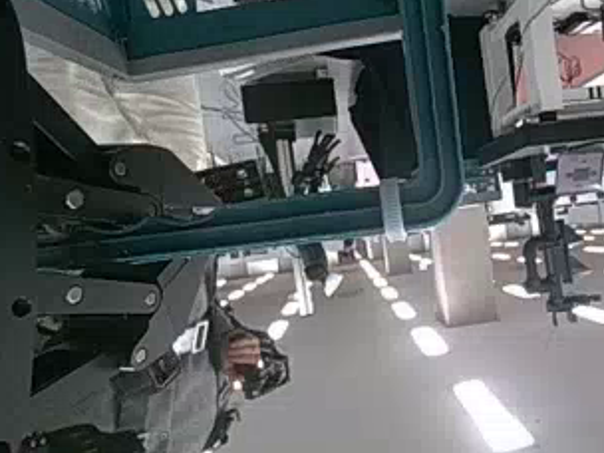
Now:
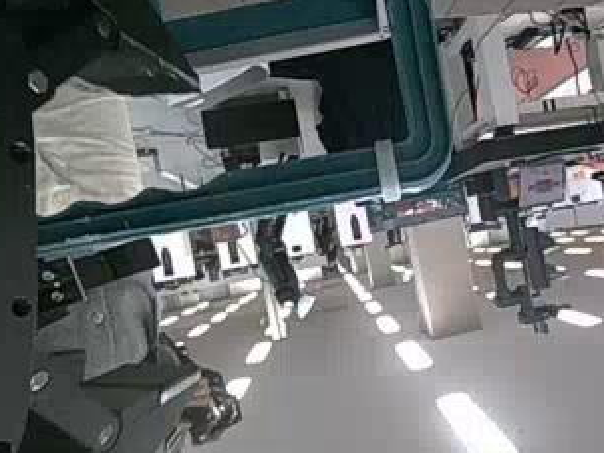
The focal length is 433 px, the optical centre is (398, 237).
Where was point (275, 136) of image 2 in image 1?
[311, 113]
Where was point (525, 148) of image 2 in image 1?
[568, 134]
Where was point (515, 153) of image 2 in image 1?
[557, 139]
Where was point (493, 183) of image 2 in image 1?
[531, 170]
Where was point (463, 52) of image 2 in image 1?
[508, 36]
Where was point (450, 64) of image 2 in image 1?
[492, 48]
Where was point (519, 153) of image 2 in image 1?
[561, 139]
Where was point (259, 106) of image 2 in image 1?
[296, 83]
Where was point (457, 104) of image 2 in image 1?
[498, 89]
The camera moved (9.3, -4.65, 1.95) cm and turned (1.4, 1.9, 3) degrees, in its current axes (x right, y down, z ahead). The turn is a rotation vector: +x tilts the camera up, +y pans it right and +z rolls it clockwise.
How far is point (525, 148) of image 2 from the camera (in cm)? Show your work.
Same point in image 1: (568, 134)
Lens distortion: small
Without the rotation = (568, 134) rotated by (-1.4, -1.9, -3) degrees = (546, 138)
Parallax in x = 546 - 525 = 21 px
Pixels from centre = 546 - 398 = 148 px
Depth = (focal length * move right - pixels from centre * move ahead) / parallax = (433 * 9.3 - 148 * 1.95) / 21 = (4026.9 - 288.6) / 21 = 3738.3 / 21 = 178.0 cm
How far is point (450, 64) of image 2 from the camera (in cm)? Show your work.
Same point in image 1: (492, 48)
Lens distortion: small
Without the rotation = (492, 48) rotated by (-1.4, -1.9, -3) degrees = (467, 57)
Parallax in x = 467 - 450 = 17 px
Pixels from centre = 467 - 398 = 69 px
Depth = (focal length * move right - pixels from centre * move ahead) / parallax = (433 * 9.3 - 69 * 1.95) / 17 = (4026.9 - 134.55) / 17 = 3892.35 / 17 = 229.0 cm
